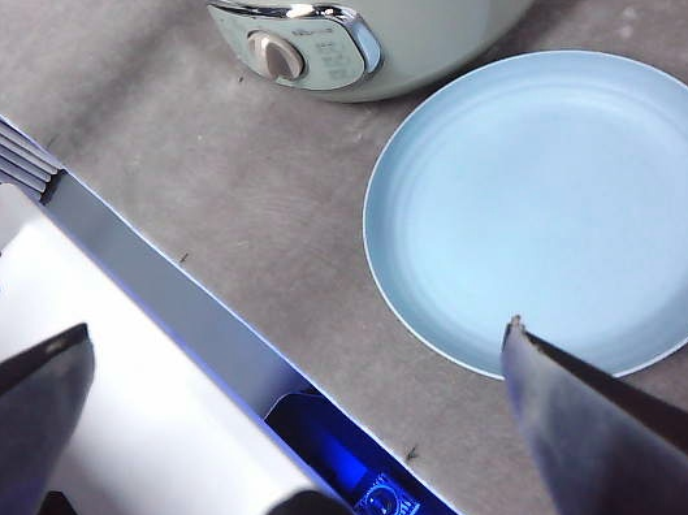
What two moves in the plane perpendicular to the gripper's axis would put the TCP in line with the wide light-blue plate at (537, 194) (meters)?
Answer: 0.141 to the right; 0.036 down
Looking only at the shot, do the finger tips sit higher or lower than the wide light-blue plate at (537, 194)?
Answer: lower
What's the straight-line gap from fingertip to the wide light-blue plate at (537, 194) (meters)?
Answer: 0.261
